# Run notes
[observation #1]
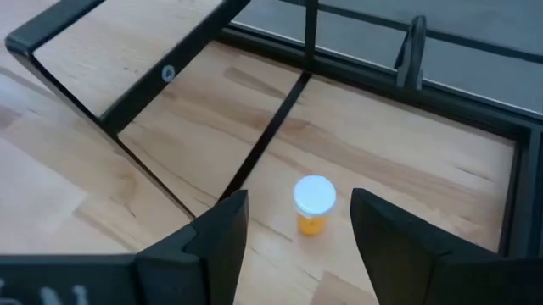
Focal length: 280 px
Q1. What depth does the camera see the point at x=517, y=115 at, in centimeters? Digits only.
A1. 24.7

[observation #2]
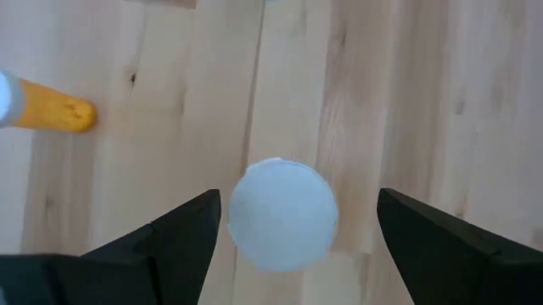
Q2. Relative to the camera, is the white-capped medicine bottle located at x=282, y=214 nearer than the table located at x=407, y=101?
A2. yes

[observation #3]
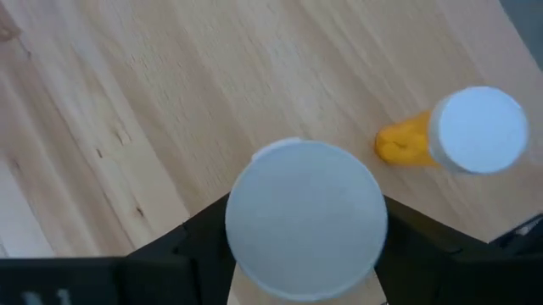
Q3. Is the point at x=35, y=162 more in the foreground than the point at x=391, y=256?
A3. no

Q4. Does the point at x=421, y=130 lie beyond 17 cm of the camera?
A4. no

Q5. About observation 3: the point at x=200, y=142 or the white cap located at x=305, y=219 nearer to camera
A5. white cap located at x=305, y=219

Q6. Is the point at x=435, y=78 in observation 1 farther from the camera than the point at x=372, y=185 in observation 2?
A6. yes

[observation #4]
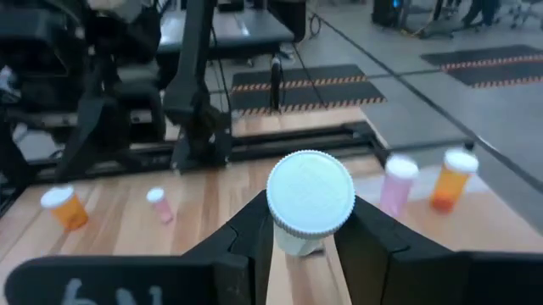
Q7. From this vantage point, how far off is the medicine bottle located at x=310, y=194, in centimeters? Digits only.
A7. 8.4

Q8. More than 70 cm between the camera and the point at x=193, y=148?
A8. no

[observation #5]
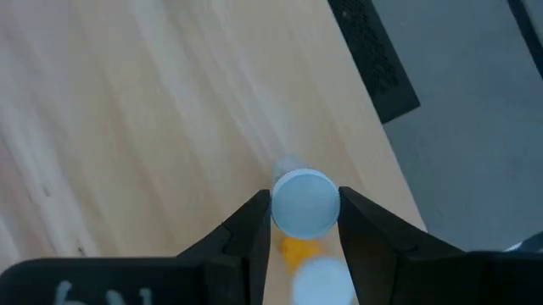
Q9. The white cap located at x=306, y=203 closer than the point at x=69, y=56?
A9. yes

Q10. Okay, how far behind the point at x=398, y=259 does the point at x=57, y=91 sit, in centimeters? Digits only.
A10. 10.3

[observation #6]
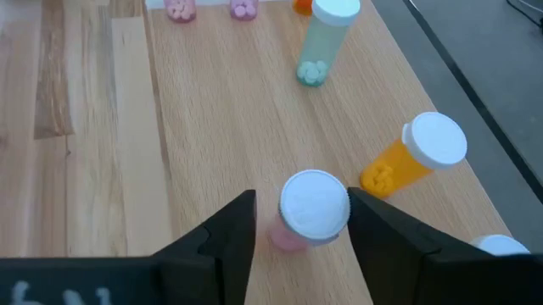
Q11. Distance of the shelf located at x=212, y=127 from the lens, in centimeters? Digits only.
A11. 17.5

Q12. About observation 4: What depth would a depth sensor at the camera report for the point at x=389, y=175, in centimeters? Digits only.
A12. 24.6

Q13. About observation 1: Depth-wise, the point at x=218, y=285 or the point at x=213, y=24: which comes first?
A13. point at x=218, y=285

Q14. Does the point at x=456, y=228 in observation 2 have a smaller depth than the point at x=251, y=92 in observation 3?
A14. yes

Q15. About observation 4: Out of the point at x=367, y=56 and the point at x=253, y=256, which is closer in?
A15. point at x=253, y=256

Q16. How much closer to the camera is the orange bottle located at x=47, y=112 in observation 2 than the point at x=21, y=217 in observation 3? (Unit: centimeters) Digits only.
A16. 15.9

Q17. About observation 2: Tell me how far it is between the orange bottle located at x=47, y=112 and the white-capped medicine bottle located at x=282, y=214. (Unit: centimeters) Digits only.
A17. 12.6

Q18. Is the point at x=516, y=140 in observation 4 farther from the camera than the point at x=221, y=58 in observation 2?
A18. yes

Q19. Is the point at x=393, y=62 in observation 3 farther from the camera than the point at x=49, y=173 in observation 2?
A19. no

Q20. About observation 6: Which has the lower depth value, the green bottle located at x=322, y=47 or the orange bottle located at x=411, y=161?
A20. orange bottle

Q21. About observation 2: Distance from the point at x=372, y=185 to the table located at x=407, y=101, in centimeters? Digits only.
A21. 6.1

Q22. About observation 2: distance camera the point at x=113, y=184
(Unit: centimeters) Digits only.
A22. 17.1

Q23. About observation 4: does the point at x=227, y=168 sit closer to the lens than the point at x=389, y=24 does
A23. yes

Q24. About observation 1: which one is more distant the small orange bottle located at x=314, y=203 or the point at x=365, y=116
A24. point at x=365, y=116

